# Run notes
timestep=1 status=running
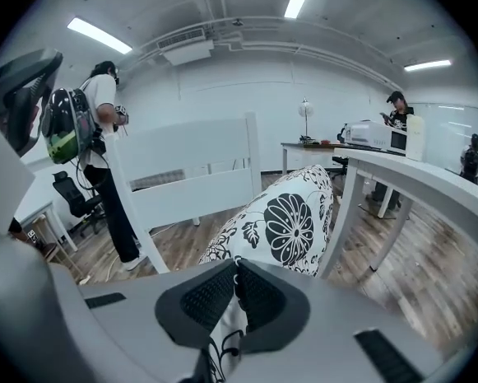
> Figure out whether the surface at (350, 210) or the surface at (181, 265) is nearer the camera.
The surface at (350, 210).
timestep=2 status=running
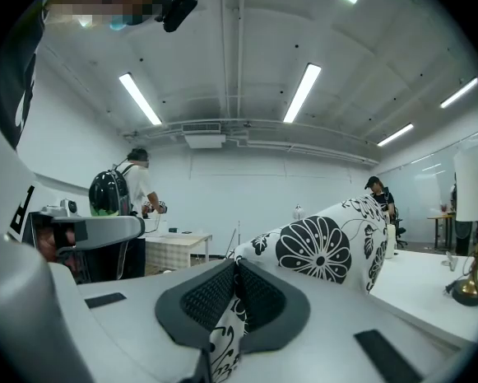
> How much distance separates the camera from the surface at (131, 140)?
262 centimetres.
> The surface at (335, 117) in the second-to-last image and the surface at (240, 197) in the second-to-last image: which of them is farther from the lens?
The surface at (335, 117) in the second-to-last image.
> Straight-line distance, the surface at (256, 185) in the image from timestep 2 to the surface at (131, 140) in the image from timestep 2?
369 centimetres.
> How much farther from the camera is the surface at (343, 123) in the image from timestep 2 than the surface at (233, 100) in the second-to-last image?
52 centimetres.
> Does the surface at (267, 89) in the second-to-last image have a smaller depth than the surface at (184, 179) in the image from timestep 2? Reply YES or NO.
YES.
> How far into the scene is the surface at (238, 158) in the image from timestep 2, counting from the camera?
327 centimetres.
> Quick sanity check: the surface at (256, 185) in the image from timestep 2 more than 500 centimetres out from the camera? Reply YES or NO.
NO.
